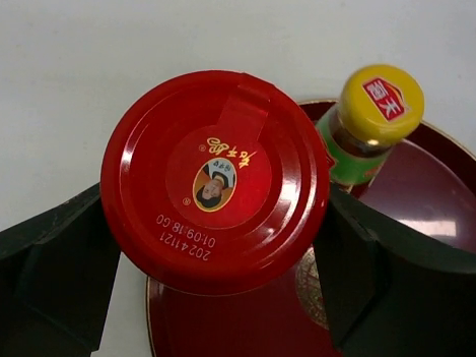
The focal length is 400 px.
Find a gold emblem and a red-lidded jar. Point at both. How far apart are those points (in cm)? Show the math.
Gold emblem: at (309, 287), depth ≈ 31.2 cm
Red-lidded jar: at (215, 179), depth ≈ 11.2 cm
Offset across the image ≈ 12.5 cm
Depth offset = 31.2 − 11.2 = 20.0 cm
Distance = √(offset across the image² + depth offset²) = √(12.5² + 20.0²) = 23.6 cm
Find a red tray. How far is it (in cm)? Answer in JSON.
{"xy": [265, 333], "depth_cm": 30.3}
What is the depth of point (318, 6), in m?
0.403
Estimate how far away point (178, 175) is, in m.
0.113
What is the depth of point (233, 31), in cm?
39.5
